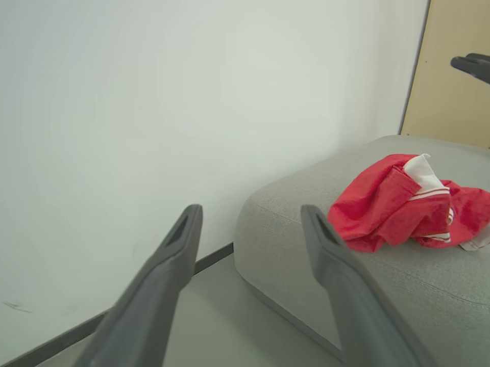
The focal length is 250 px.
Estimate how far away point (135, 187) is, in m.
0.648
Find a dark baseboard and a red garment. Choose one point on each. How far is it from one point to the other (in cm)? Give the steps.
Dark baseboard: at (83, 330), depth ≈ 65.1 cm
Red garment: at (398, 205), depth ≈ 39.9 cm
Gap in the image plane ≈ 78.7 cm
Depth gap = 65.1 - 39.9 = 25.2 cm
Total distance = sqrt(gap in the image plane^2 + depth gap^2) = sqrt(78.7^2 + 25.2^2) = 82.6 cm
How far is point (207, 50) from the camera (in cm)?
65.9
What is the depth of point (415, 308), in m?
0.392
